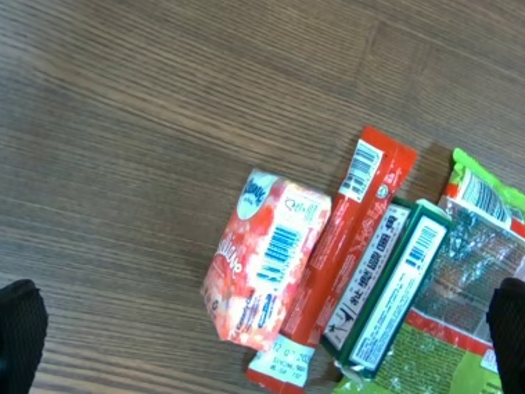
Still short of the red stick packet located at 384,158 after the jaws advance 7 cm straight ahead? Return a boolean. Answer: true
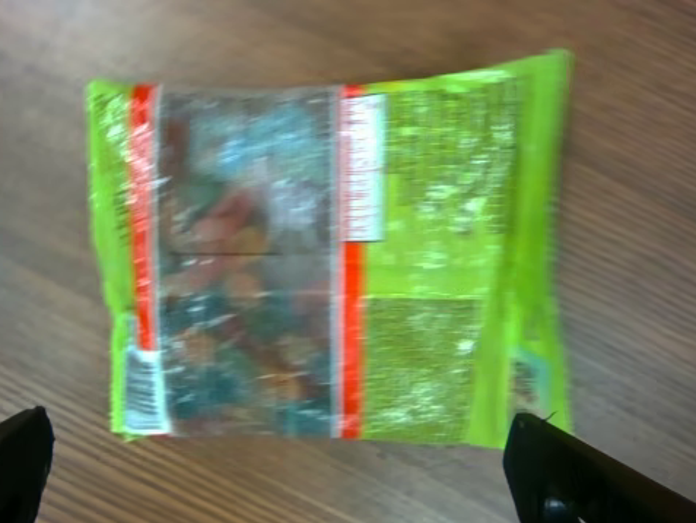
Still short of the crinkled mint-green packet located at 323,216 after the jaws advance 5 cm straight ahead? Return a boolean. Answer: true
